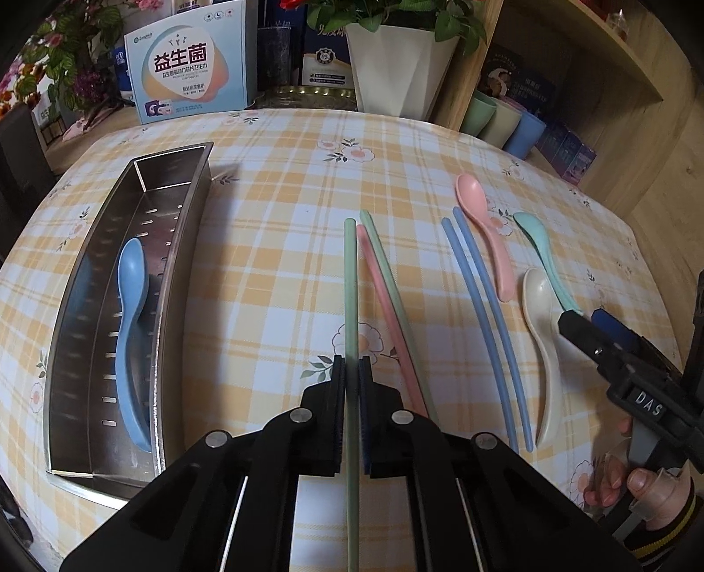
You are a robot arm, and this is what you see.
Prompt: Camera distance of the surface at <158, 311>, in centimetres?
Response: Roughly 11.7 centimetres.

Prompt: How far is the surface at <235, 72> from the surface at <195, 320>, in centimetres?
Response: Roughly 46.6 centimetres.

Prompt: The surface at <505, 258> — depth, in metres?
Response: Roughly 0.207 metres.

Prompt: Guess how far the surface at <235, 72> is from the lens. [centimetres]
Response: Roughly 35.0 centimetres.

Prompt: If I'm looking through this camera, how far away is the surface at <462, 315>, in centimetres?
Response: Roughly 19.1 centimetres.

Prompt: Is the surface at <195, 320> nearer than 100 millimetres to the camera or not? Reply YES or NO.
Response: NO.

